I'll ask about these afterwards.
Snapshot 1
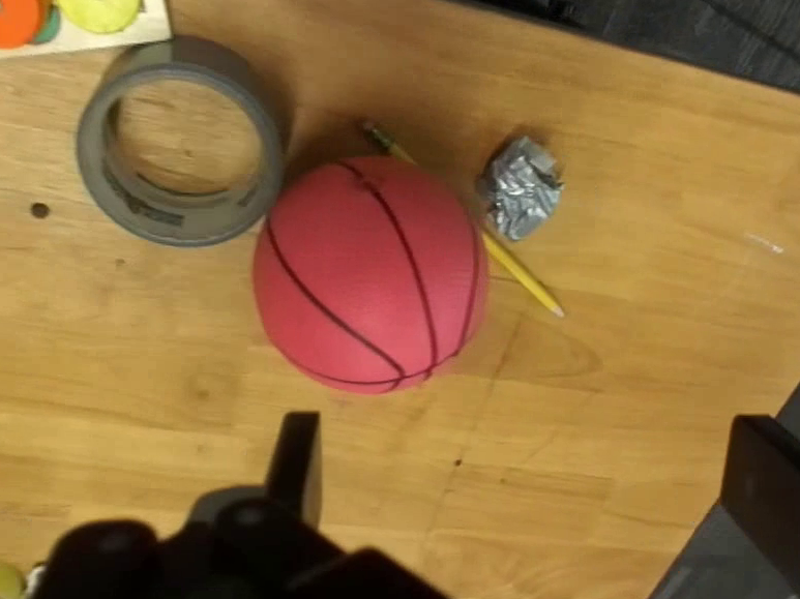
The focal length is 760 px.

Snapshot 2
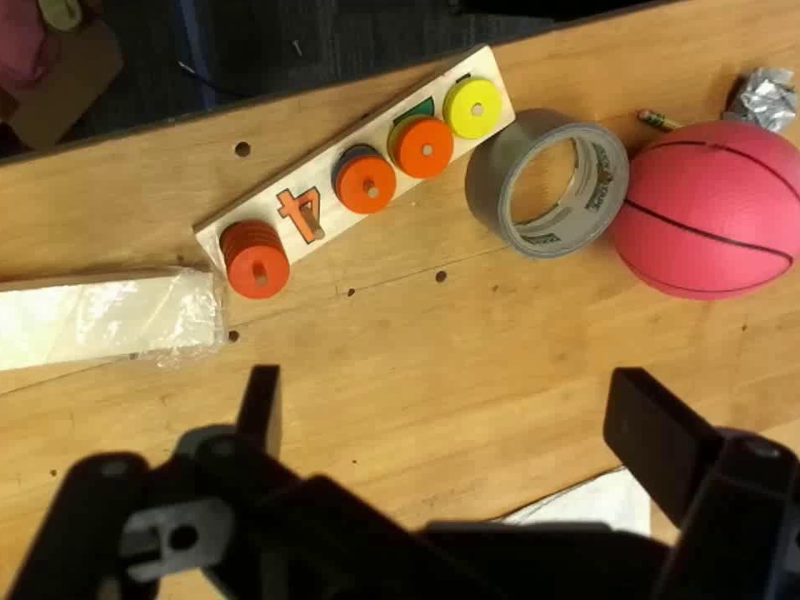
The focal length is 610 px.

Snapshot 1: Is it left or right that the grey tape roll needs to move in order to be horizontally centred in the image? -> Right.
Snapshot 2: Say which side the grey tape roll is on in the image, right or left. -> Right.
